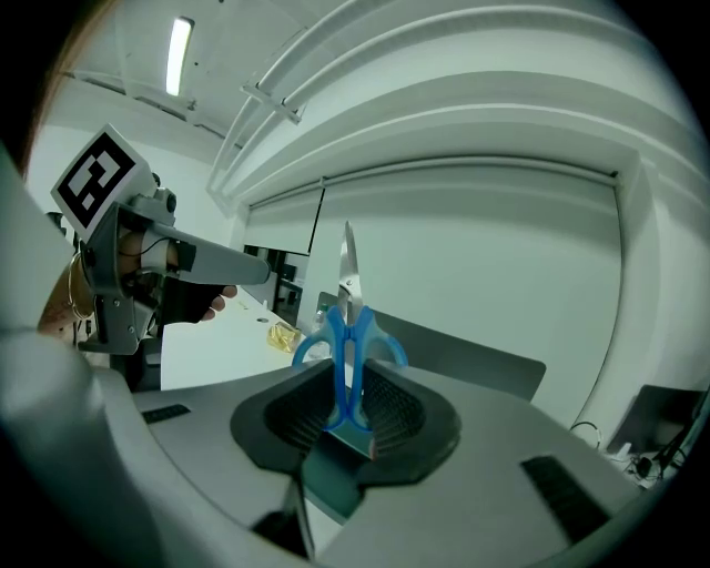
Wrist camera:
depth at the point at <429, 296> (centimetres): 72
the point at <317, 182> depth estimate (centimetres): 125
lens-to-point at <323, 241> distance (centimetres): 117
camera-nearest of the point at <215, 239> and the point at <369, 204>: point at <369, 204>
